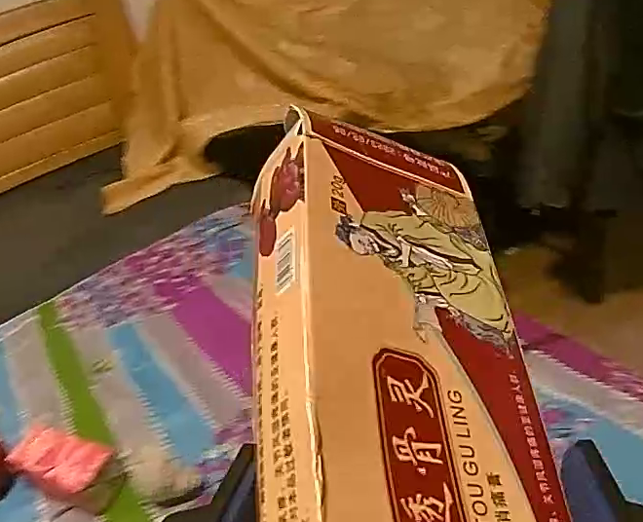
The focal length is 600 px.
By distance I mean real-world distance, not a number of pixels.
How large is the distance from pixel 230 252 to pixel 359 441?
850 mm

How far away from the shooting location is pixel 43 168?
171.0 cm

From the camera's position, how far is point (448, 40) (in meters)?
1.460

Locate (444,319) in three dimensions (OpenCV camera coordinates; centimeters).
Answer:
(2.5, 1.2, 11.8)

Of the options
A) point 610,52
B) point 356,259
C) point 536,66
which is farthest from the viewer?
point 536,66

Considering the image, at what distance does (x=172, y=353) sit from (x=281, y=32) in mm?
1096

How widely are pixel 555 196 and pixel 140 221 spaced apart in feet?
2.871

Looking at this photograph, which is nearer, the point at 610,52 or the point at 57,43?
the point at 610,52

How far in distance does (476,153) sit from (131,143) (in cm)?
96.4

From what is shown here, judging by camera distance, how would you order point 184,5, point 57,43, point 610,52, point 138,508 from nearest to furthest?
1. point 138,508
2. point 610,52
3. point 184,5
4. point 57,43

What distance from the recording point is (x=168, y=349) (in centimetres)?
71.2

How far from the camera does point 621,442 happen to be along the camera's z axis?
1.335 ft

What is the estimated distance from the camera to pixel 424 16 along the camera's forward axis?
4.943 ft

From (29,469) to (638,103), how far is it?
4.079 feet

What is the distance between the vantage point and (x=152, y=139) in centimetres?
153.8

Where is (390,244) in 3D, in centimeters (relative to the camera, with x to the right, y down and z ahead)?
(1.4, -0.3, 12.4)

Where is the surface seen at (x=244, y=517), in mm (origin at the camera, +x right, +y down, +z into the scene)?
(-14, 43, 94)

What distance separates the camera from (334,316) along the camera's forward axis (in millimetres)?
104

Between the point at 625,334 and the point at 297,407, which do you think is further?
the point at 625,334

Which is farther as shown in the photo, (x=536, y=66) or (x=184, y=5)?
(x=184, y=5)

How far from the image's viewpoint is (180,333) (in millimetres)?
736

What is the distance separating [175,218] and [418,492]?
109.9 cm

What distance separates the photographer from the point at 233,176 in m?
1.306
